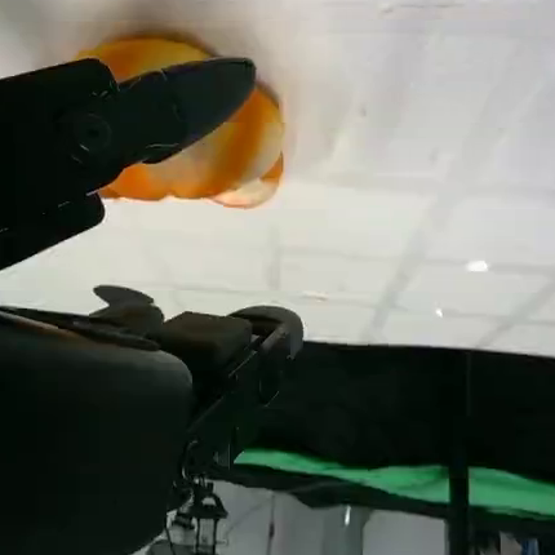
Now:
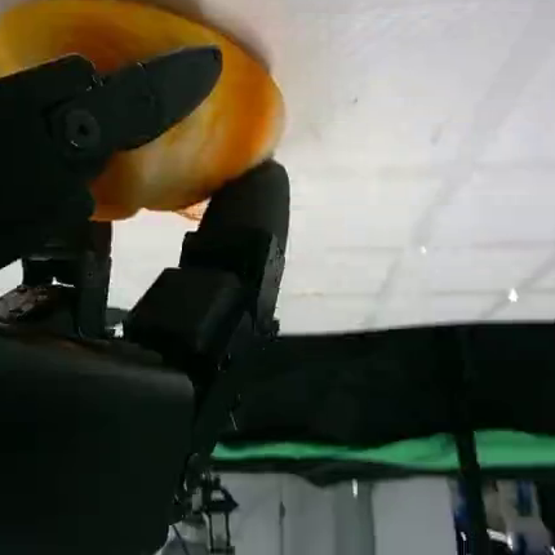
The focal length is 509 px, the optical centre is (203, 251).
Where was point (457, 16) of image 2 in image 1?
[448, 48]
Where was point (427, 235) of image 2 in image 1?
[425, 251]
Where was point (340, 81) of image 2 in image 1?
[347, 96]
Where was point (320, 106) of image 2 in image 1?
[329, 117]
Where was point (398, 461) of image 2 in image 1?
[390, 488]
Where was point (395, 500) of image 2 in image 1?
[388, 531]
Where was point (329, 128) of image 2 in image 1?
[337, 138]
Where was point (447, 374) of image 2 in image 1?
[446, 404]
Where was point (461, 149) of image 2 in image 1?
[455, 168]
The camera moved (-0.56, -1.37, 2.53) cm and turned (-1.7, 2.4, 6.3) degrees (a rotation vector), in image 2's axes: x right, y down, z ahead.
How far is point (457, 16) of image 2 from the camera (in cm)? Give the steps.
In image 1: (448, 48)
Lens distortion: small
Corrected for the turn = (448, 48) rotated by (1.7, -2.4, -6.3) degrees = (401, 10)
Disparity in x = 401 - 457 = -56 px
Pixels from centre = 401 - 203 = 198 px
Depth = (focal length · move right - pixels from centre · move ahead) / disparity = (509 · (-0.56) - 198 · 2.53) / (-56) = (-285.04 - 500.94) / (-56) = -785.98 / (-56) = 14.0 cm
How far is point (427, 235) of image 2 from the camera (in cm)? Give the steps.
In image 1: (425, 251)
Lens distortion: small
Corrected for the turn = (425, 251) rotated by (1.7, -2.4, -6.3) degrees = (398, 213)
Disparity in x = 398 - 427 = -29 px
Pixels from centre = 398 - 203 = 195 px
Depth = (focal length · move right - pixels from centre · move ahead) / disparity = (509 · (-0.56) - 195 · 2.53) / (-29) = (-285.04 - 493.35) / (-29) = -778.39 / (-29) = 26.8 cm
